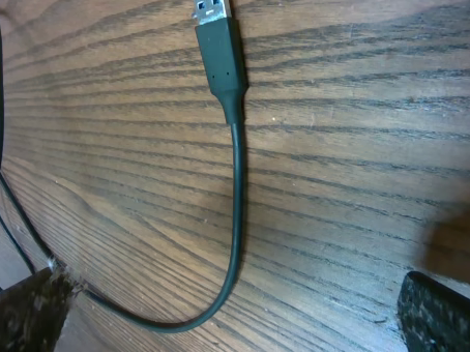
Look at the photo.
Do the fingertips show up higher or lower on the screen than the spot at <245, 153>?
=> Lower
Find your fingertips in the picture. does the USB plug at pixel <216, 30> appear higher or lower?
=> Higher
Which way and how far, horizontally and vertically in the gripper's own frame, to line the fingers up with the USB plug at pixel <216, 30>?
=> Left by 8mm / up by 65mm
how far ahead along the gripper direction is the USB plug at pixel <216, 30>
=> 53mm
